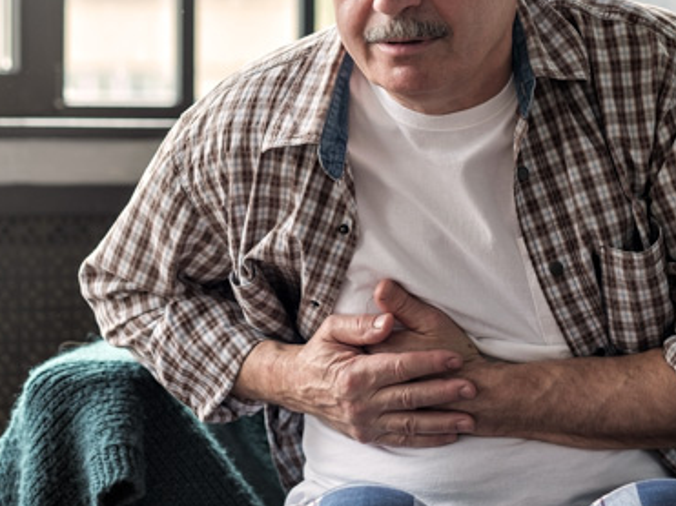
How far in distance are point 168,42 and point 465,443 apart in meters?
1.92

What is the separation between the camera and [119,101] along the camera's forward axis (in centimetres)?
314

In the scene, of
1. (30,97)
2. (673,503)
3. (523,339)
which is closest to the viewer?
(673,503)

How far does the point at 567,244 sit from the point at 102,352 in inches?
24.8

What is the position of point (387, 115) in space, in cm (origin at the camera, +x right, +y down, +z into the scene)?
(6, -16, 161)

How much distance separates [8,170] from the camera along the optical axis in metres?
2.80

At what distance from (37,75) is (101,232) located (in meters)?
0.38

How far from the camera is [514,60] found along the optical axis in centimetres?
159

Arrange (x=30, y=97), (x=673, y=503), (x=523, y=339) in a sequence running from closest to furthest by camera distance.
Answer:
(x=673, y=503) < (x=523, y=339) < (x=30, y=97)

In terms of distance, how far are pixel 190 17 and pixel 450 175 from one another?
1775 mm

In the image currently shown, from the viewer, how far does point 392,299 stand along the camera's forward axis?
1.55 m

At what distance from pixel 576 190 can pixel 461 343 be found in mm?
208

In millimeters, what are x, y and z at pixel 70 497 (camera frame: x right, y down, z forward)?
(-309, 283, 1639)

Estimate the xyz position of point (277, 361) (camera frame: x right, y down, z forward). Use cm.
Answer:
(-7, 12, 159)

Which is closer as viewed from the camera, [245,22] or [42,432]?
[42,432]

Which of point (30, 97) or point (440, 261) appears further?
point (30, 97)

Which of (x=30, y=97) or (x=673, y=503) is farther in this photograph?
(x=30, y=97)

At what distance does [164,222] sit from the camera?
1675mm

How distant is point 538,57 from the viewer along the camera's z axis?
1.55 metres

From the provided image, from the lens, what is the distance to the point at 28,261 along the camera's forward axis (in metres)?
2.86

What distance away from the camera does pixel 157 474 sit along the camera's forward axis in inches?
66.1

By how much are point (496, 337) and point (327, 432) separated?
23 cm

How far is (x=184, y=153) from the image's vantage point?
5.51 ft
